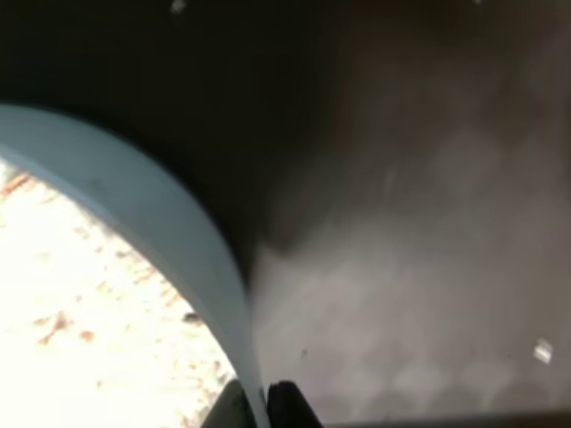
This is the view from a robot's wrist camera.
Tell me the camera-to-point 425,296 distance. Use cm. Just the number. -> 12.1
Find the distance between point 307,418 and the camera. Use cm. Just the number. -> 7.7
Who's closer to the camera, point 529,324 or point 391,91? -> point 391,91
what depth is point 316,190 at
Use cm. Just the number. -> 11.0
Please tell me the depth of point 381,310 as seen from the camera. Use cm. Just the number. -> 12.3
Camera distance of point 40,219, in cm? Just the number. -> 10.9
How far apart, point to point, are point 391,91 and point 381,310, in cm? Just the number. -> 5.3
